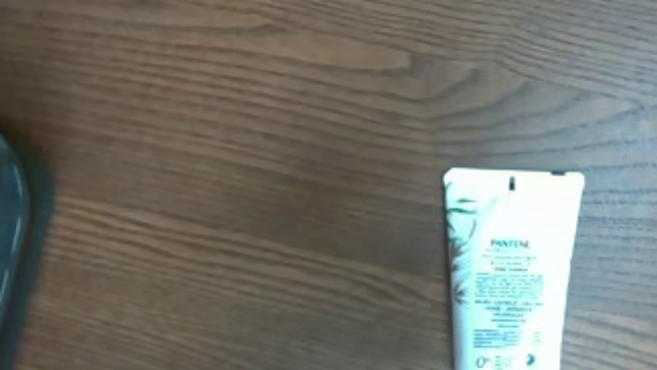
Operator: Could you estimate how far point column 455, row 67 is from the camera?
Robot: It's roughly 37.5cm from the lens.
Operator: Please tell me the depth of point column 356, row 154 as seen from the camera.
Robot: Roughly 38.7cm from the viewpoint.
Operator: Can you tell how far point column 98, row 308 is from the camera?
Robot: That's 42.4cm.
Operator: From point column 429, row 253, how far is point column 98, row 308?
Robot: Roughly 20.8cm in a straight line.
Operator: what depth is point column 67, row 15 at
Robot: Point column 67, row 15 sits about 42.8cm away.
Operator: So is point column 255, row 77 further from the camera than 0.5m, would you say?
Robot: no
